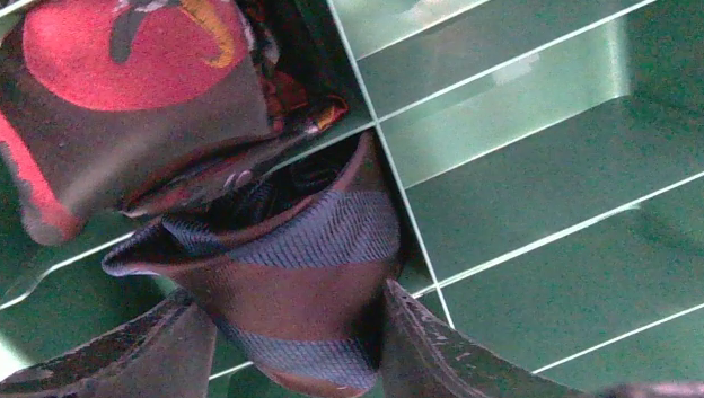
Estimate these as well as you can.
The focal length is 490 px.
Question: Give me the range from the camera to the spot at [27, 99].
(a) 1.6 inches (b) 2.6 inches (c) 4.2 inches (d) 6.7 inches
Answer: c

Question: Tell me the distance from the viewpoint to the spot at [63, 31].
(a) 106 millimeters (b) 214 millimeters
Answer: a

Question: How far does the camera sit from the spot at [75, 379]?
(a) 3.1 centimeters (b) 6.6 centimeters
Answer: b

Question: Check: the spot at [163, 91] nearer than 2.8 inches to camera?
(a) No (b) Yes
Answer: a

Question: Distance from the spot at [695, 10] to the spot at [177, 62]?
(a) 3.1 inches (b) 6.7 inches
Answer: b

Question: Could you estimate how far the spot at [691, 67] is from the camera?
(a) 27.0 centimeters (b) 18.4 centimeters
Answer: b

